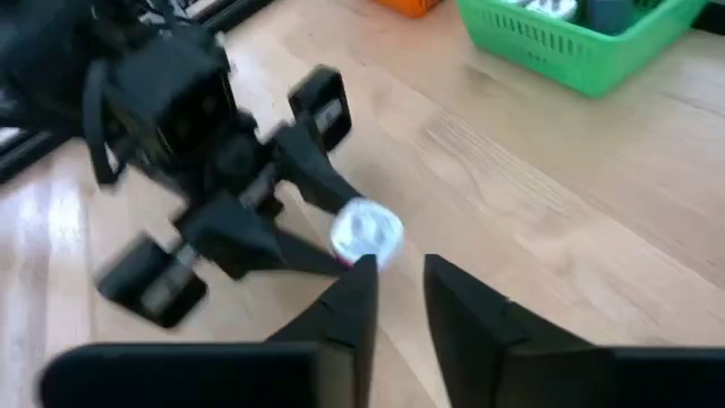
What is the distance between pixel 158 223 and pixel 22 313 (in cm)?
14.7

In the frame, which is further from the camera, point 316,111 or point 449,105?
point 449,105

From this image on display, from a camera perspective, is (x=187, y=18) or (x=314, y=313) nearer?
(x=314, y=313)

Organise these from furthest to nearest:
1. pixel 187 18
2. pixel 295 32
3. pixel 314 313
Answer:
pixel 187 18
pixel 295 32
pixel 314 313

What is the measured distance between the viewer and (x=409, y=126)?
0.30m

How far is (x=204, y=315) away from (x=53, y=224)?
26.9cm

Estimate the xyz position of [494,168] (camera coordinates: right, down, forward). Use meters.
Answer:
(0.090, -0.026, 0.251)

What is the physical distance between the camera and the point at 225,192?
195mm

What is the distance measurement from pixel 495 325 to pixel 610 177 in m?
0.20

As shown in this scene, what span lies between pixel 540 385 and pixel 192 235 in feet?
0.56

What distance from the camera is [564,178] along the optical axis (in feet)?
0.75

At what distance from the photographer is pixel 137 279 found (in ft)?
0.58

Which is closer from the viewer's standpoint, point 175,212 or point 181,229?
point 181,229

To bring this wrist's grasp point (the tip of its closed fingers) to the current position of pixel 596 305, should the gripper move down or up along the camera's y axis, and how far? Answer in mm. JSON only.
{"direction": "down", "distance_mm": 32}

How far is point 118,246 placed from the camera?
34.2 centimetres

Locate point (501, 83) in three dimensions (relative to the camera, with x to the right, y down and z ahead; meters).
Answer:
(0.110, -0.098, 0.293)

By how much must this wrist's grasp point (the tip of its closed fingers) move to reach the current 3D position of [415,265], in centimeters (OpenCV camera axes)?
(2.2, 1.9, 12.2)

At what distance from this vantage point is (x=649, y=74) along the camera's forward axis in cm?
25.0

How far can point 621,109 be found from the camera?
0.24 metres

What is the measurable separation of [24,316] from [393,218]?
370mm

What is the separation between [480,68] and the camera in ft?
1.01

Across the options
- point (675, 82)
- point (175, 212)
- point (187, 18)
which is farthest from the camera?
point (187, 18)

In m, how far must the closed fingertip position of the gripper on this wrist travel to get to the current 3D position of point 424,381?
0.11

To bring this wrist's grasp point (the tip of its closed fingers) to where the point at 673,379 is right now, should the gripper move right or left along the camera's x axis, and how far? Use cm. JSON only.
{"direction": "right", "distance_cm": 1.9}

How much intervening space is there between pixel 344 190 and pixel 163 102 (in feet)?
0.32

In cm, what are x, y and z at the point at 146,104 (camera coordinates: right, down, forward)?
(-9.9, -4.6, 16.5)

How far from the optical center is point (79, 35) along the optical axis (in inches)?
7.23
